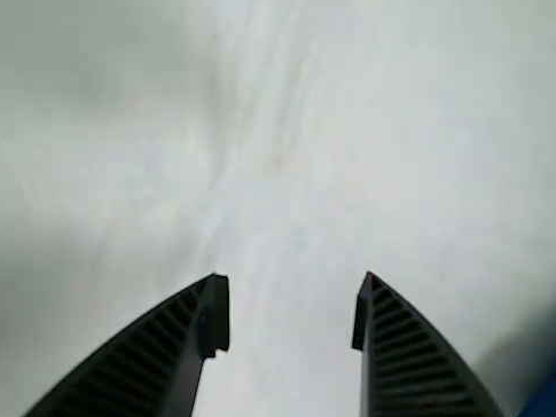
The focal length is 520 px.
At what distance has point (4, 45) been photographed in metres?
0.150

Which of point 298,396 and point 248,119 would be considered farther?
point 298,396

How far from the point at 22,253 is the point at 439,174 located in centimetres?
14.5

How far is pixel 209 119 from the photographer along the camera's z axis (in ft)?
0.531

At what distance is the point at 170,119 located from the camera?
161 millimetres

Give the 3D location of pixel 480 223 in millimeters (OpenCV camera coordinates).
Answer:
(69, 5, 181)

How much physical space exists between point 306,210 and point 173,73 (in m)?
0.062

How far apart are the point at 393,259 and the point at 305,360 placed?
53mm

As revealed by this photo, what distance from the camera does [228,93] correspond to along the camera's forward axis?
159mm

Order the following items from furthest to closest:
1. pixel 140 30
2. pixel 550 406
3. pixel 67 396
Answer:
pixel 550 406 > pixel 140 30 > pixel 67 396

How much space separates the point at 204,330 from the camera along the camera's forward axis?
0.118 meters

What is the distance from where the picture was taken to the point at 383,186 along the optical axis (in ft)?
0.570

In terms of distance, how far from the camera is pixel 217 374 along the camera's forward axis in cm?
20.2

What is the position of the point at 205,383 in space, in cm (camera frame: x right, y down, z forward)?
(-2.9, 6.9, 20.3)

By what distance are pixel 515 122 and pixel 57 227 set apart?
0.503ft

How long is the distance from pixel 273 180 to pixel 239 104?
1.08 inches

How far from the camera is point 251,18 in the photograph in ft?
0.495

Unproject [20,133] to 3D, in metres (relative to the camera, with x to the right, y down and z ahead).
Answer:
(-0.081, -0.024, 0.160)

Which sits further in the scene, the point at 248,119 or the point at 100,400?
the point at 248,119

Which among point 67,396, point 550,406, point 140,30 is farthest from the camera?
point 550,406

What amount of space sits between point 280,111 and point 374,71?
0.031 meters

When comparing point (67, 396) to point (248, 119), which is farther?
point (248, 119)

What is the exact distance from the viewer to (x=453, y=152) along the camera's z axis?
0.170 m
